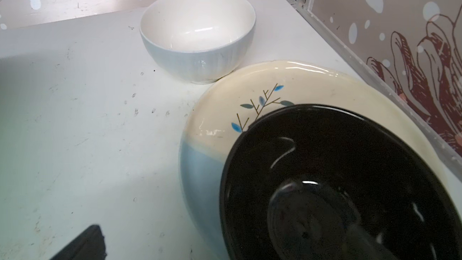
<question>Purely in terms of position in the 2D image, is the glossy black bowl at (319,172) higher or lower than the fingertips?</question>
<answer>Higher</answer>
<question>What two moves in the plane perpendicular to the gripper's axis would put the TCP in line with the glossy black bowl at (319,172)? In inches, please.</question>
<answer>Right 2.7 in, down 1.1 in</answer>
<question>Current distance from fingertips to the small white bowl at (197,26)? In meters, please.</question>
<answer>About 0.261 m</answer>
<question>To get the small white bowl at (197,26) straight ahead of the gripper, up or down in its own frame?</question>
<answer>Up</answer>
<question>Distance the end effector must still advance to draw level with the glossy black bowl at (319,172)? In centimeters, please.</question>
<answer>About 6.8 cm</answer>
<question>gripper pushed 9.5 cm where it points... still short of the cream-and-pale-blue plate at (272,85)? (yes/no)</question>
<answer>Yes</answer>
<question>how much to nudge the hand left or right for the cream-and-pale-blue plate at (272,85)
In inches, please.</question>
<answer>Right 2.1 in</answer>
